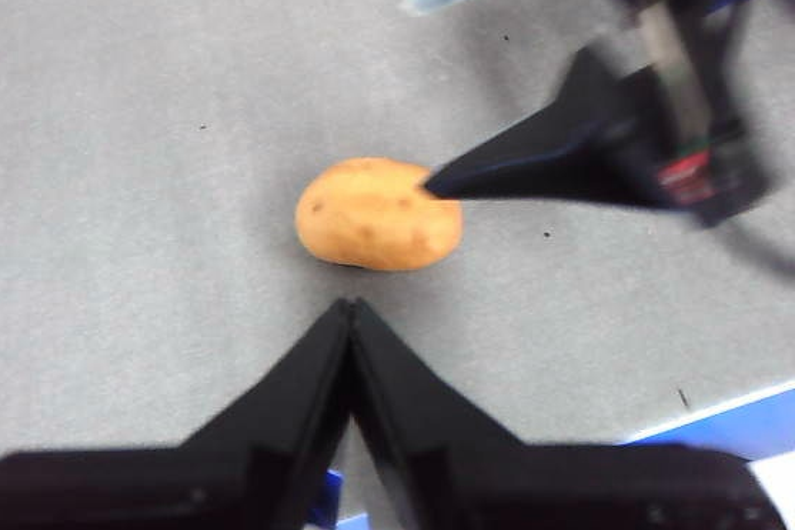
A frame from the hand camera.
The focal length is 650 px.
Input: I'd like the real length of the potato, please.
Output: 8.7 cm.
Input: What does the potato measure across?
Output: 5.8 cm.
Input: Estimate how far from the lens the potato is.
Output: 32.0 cm.
